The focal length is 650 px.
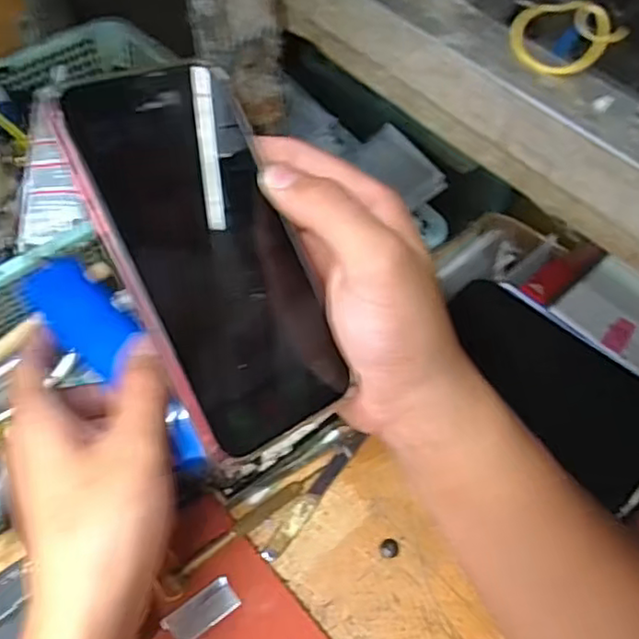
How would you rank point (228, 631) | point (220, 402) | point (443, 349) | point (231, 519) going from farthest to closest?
point (231, 519)
point (228, 631)
point (443, 349)
point (220, 402)

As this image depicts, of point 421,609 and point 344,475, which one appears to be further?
point 344,475

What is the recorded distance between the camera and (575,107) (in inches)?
8.93

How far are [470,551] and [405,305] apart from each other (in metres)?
0.124

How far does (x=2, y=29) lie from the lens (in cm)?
49.2

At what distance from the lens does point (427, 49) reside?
0.835 feet

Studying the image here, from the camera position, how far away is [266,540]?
370mm

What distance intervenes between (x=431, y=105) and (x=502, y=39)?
1.44 inches

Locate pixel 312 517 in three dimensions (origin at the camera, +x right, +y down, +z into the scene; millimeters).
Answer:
(-4, 117, 379)

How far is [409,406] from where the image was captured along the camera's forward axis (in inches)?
10.72

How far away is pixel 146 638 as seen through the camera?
0.335m

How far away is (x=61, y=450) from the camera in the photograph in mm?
270

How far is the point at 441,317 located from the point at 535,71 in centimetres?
9.6

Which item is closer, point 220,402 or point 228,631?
point 220,402

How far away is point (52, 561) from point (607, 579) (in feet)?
0.747

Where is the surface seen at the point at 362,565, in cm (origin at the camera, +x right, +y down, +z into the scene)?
(2.4, 14.0, 36.4)

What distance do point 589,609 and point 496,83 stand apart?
0.712 feet

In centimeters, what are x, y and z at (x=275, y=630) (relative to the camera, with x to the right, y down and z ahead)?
(-2.3, 16.7, 34.0)

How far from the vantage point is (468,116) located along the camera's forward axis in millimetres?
261

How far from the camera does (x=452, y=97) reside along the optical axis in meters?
0.261

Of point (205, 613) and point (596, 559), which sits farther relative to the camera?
point (205, 613)

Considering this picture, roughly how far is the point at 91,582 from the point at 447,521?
15.7 centimetres

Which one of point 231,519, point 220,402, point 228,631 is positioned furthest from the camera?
point 231,519
